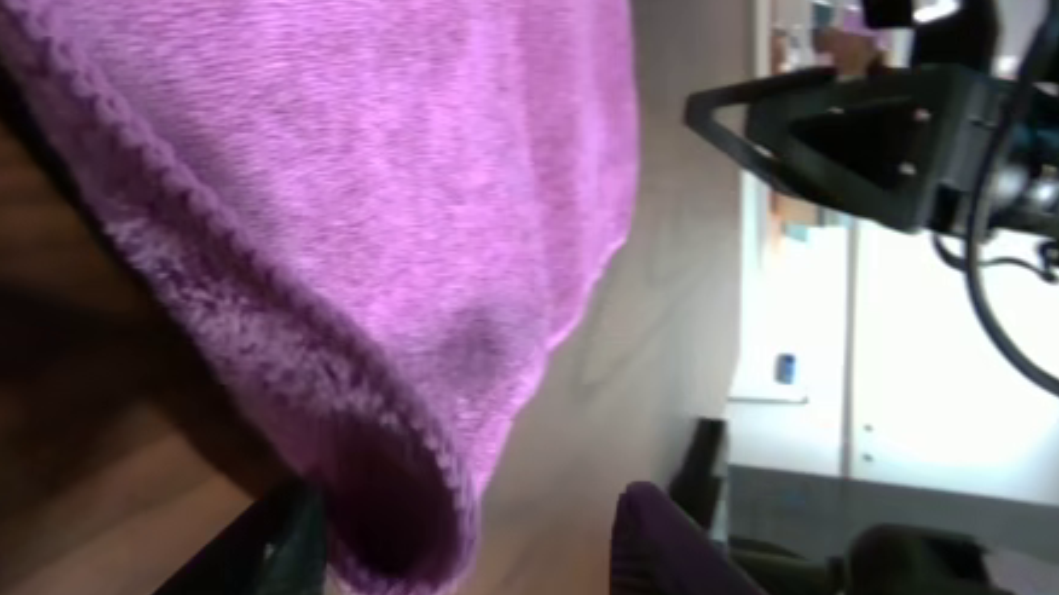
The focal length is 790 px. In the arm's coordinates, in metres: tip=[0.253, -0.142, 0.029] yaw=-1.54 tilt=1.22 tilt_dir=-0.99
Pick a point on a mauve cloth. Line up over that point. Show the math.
Mauve cloth: at (303, 6)
Where the gripper would land: (175, 479)
Error right in the picture ≈ 0.013 m
Error up in the picture ≈ 0.073 m
Picture right, in the arm's axes = (cos(yaw), sin(yaw)) = (cos(-1.54), sin(-1.54)) = (0.031, -1.000)
Picture up, in the arm's axes = (-sin(yaw), cos(yaw)) = (1.000, 0.031)
Move = error right × picture right + error up × picture up = 0.013 × (0.031, -1.000) + 0.073 × (1.000, 0.031) = (0.073, -0.011) m
New position = tip + move = (0.253, -0.142) + (0.073, -0.011) = (0.326, -0.153) m
Length of the move = √(0.073² + (-0.011)²) = 0.074 m
Lined up before moving (within 0.02 m)? 0.074 ≥ 0.02, so no
